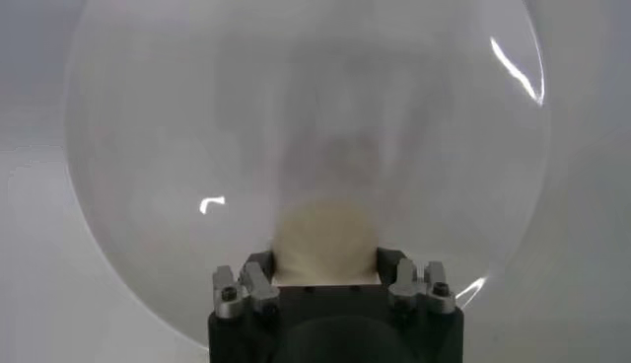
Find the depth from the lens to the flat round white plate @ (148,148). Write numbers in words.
Twenty-one centimetres
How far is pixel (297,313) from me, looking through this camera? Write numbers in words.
Fifteen centimetres
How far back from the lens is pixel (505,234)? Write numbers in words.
Twenty-five centimetres
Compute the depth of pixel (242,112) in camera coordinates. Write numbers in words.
Twenty-two centimetres
